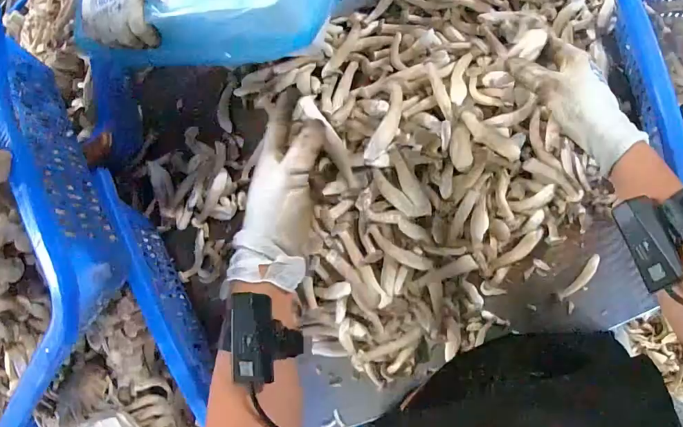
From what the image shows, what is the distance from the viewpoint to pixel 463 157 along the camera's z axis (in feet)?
1.68

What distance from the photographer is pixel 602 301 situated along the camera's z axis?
1.596 ft

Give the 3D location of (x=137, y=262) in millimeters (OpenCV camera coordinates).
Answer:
(-256, 48, 487)

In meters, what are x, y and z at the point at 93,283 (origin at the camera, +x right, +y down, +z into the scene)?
(-0.272, 0.058, 0.401)

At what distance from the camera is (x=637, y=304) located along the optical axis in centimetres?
46.7

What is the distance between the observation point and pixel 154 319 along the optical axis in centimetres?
46.6

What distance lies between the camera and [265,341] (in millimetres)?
321

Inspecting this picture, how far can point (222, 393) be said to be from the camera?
1.046 ft

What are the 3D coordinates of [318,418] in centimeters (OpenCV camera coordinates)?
(-4.1, 29.7, 57.6)

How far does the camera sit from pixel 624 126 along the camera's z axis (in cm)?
29.5

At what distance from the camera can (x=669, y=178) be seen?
26.7cm

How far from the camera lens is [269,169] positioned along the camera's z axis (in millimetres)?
377
